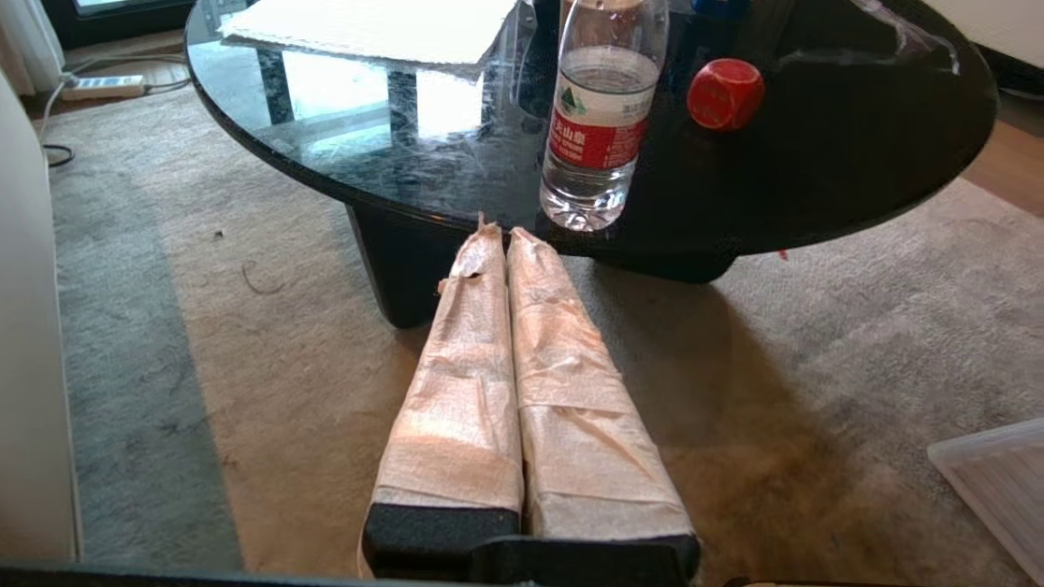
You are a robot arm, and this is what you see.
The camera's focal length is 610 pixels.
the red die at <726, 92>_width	6.4 centimeters.
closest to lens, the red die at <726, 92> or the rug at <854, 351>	The red die.
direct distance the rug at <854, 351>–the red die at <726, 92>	62.8 centimeters.
